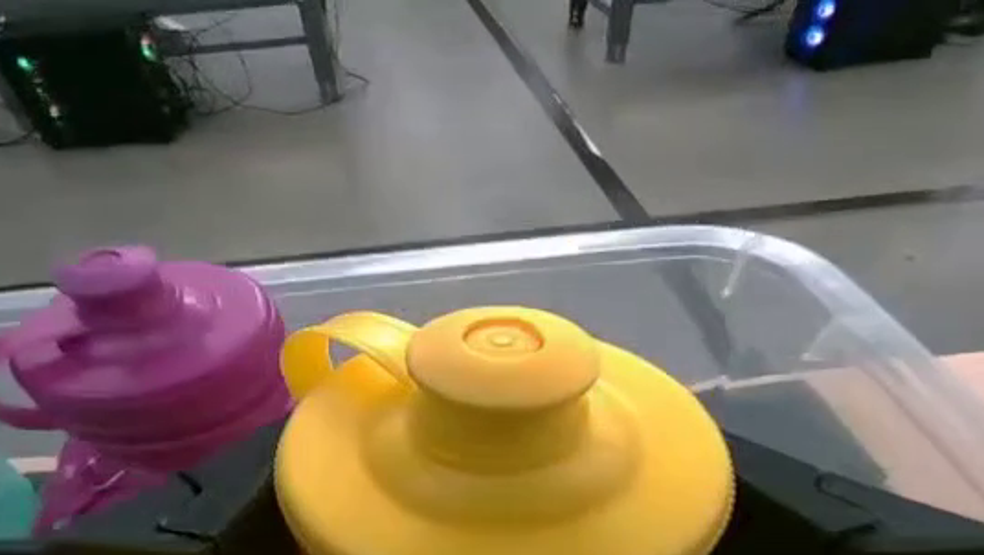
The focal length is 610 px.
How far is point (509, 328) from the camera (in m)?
0.078
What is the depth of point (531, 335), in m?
0.077
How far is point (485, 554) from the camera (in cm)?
6.4
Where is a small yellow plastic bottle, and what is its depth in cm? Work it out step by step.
Pixel: (498, 482)
Opposite edges: (276, 483), (735, 483)
Size in the image = 735 - 276 = 459 px
Physical size ~ 5.4 cm
Depth = focal length * physical size / size in the image = 610 * 5.4 / 459 = 7.2 cm
